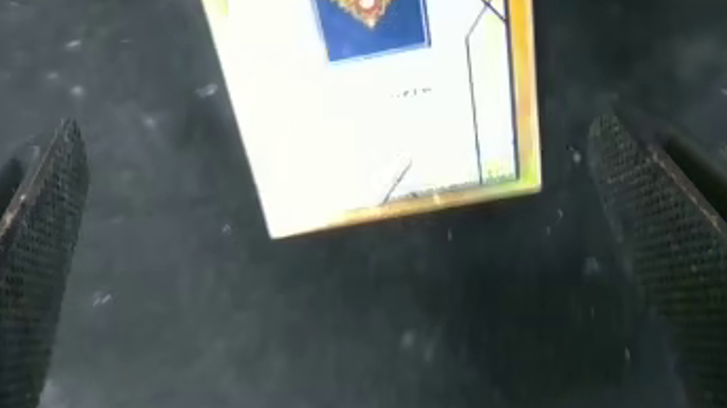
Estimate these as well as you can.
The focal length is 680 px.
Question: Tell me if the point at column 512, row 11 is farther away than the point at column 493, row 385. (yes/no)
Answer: No.

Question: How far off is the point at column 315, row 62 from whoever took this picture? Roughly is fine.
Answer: 0.13 metres.

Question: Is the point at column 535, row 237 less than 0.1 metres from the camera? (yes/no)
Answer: No.

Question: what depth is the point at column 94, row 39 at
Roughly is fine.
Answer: 0.14 metres.

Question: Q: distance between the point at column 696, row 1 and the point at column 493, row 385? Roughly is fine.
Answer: 0.11 metres.

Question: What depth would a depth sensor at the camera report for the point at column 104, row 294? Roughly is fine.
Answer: 0.18 metres.

